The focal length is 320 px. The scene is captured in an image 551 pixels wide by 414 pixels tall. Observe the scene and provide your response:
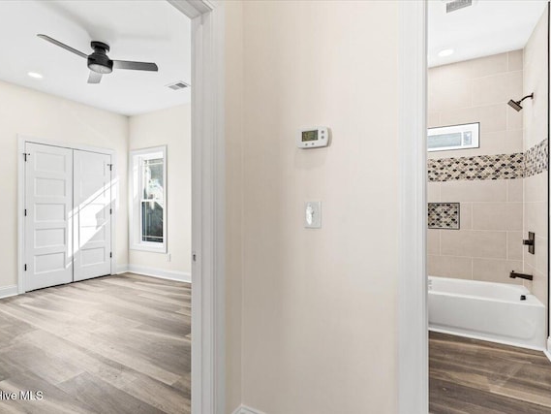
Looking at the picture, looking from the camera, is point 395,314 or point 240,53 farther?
point 240,53

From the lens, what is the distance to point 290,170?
5.19 ft

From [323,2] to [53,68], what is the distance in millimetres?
3542

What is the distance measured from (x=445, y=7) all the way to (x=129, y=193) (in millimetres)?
5176

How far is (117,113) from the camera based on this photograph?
5429 millimetres

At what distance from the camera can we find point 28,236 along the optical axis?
13.8 feet

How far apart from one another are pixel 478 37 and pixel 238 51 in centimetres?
272

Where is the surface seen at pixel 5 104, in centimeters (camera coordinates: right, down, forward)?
(-347, -131, 398)

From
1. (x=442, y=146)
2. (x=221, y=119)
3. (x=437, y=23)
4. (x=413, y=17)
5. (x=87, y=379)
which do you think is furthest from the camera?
(x=442, y=146)

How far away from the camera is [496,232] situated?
11.4 ft

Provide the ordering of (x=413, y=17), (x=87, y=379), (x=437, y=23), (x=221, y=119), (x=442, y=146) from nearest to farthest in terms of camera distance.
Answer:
(x=413, y=17) → (x=221, y=119) → (x=87, y=379) → (x=437, y=23) → (x=442, y=146)

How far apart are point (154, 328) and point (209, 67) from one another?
99.5 inches

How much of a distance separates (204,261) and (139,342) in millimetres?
1719

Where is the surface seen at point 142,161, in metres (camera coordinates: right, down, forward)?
(-2.37, -0.81, 5.61)

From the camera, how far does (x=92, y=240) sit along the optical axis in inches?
199

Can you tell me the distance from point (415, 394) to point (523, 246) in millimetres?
2862

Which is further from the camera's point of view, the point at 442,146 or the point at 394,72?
the point at 442,146

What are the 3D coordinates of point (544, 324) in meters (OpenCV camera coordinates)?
(2.15, 0.94, 2.65)

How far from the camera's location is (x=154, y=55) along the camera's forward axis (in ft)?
11.1

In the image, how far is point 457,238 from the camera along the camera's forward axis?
367 centimetres

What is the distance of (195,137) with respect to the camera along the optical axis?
1.55m

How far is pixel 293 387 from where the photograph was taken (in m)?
1.57

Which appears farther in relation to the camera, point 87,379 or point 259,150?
point 87,379
